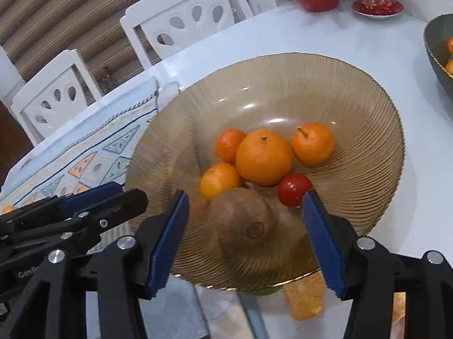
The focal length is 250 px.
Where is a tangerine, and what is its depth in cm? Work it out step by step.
Pixel: (264, 157)
Edge pixels: (240, 144), (289, 172)
Span in pixels = sqrt((289 - 240)**2 + (172 - 144)**2) = 56 px
Actual span ~ 5.6 cm
Depth = focal length * actual span / span in pixels = 250 * 5.6 / 56 = 25.0 cm
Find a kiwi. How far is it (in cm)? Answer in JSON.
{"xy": [240, 215], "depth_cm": 19.3}
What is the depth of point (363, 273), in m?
0.063
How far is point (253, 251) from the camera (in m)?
0.211
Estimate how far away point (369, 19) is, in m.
0.453
